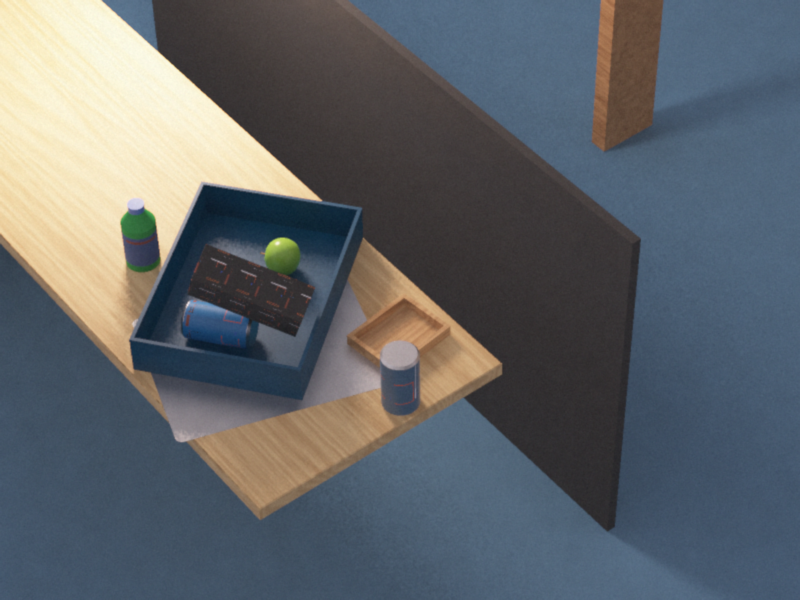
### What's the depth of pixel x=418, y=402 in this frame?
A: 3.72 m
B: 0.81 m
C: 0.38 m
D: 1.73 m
A

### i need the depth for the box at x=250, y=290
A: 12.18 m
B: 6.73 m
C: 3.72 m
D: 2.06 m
C

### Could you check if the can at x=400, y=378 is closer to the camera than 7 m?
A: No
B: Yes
B

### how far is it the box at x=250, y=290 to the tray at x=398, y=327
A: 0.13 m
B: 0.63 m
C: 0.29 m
C

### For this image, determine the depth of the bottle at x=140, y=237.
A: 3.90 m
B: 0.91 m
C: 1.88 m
A

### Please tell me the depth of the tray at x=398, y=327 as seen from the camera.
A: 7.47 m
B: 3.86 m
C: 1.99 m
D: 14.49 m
B

